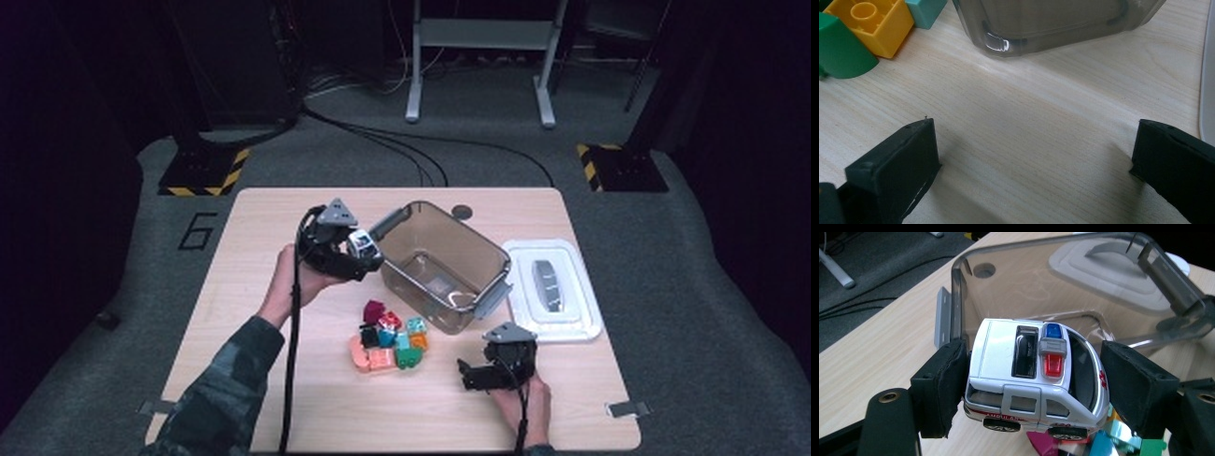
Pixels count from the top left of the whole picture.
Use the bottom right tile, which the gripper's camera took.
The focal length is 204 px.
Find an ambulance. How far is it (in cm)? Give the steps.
Position in the image: (1029, 372)
Edges: (969, 369), (1107, 387)
Apparent size = √((1107 - 969)² + (387 - 369)²) = 139 px
Real size ≈ 5.7 cm
Distance = focal length × real size / apparent size = 204 × 5.7 / 139 = 8.4 cm
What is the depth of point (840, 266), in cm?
144.2
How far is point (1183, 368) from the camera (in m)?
0.29
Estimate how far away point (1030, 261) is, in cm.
26.7
